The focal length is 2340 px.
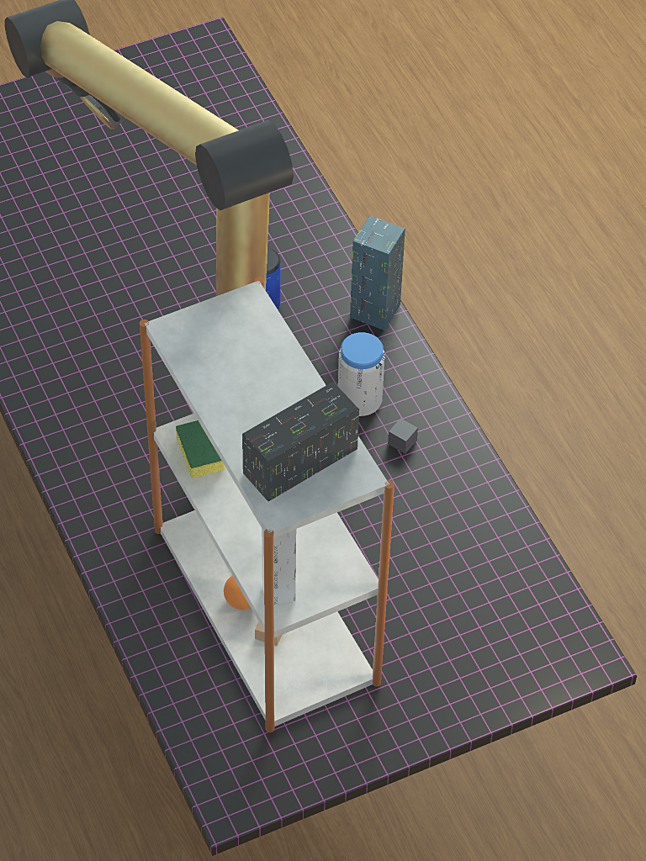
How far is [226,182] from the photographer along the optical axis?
344.0 cm

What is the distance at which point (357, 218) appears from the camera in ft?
17.407

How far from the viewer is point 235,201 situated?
3.472 metres

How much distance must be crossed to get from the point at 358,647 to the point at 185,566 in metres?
0.330

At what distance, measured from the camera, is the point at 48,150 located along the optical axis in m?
4.537

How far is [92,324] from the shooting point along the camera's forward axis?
4.275 meters

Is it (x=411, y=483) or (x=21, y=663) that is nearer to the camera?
(x=411, y=483)

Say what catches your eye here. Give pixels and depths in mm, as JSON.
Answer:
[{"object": "box", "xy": [377, 272], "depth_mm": 4161}, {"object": "jar", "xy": [362, 371], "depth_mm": 4052}]

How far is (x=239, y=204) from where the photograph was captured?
351.6cm

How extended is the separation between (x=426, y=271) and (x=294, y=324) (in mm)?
985

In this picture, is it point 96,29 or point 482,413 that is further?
point 96,29

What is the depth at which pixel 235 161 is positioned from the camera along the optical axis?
3444mm

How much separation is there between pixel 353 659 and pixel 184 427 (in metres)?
0.477

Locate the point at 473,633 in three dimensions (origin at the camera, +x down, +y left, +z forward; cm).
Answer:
(33.7, -25.1, 388.5)

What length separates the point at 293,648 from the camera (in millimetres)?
3841

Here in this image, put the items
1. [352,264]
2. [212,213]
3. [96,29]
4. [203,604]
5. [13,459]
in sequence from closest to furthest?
1. [203,604]
2. [352,264]
3. [212,213]
4. [13,459]
5. [96,29]

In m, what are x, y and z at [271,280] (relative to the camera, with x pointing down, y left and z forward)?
(-0.271, 0.093, 4.216)

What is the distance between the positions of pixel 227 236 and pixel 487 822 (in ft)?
4.535
